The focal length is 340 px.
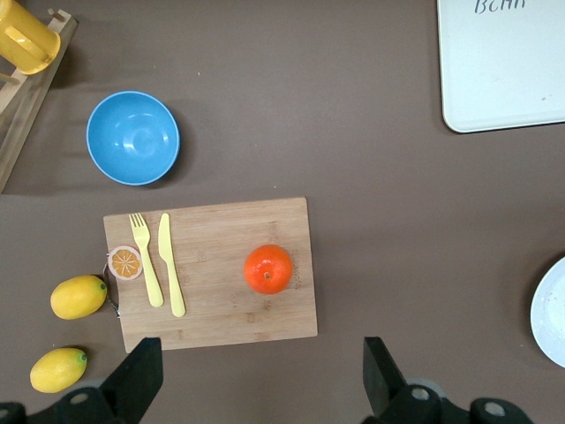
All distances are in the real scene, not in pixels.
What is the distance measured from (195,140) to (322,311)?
35.5 cm

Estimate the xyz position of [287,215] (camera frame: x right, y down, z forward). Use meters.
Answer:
(0.003, -0.001, 0.553)

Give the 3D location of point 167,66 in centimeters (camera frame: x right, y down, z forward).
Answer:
(-18.5, -23.4, 53.4)

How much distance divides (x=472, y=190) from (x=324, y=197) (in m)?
0.247

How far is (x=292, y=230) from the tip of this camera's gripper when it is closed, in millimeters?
394

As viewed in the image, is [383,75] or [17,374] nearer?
[383,75]

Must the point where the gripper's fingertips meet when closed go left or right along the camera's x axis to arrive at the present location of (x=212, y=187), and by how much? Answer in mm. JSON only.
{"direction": "left", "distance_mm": 109}

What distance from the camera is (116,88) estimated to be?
0.538m

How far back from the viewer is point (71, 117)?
0.542 meters

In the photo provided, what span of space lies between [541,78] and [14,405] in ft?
2.352

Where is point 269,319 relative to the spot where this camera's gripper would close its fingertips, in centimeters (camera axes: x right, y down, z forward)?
(-1.6, 11.2, 41.1)

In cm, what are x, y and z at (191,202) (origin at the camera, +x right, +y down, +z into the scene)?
(-15.4, -2.2, 56.2)

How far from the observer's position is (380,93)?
54.4 centimetres

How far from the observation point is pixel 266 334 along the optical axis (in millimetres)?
578

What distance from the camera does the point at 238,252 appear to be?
1.838ft

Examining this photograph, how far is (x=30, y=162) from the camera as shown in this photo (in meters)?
0.550

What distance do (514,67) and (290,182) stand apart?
0.403 m

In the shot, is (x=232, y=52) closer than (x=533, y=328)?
Yes

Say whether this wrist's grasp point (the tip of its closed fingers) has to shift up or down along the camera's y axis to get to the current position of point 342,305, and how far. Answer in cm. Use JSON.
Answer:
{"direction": "down", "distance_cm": 9.1}

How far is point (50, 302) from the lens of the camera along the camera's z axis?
526mm

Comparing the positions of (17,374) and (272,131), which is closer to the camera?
(272,131)

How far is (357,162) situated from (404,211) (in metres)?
0.113

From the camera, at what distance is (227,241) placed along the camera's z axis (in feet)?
1.830

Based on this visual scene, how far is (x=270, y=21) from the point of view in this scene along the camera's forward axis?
528 mm

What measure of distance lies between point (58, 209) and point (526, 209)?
2.556ft
